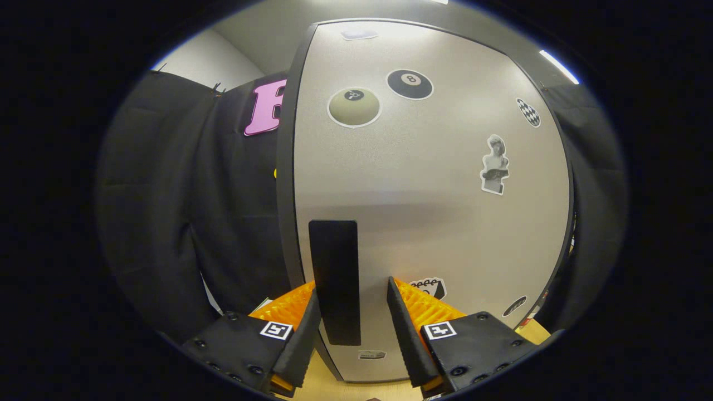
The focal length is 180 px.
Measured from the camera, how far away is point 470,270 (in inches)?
5.69

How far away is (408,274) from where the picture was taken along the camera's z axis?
140mm

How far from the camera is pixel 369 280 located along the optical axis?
0.460ft

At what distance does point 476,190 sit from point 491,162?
3.5cm

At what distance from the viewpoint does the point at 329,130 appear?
0.13 meters

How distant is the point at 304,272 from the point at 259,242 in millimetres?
567

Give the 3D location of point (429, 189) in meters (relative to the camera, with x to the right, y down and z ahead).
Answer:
(0.053, -0.017, 0.135)

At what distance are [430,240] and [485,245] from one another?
6.3 cm

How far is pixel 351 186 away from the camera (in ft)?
0.43

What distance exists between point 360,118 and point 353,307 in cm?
17.0

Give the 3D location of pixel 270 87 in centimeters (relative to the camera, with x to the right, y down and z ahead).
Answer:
(-41.9, -64.1, 59.0)

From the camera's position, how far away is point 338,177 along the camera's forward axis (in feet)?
0.43

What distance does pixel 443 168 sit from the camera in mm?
135

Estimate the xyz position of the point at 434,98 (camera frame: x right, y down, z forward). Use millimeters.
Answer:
(65, -110, 124)

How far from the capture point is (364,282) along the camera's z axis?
141mm

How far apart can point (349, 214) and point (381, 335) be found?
15.5 cm

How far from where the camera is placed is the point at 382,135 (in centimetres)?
12.8
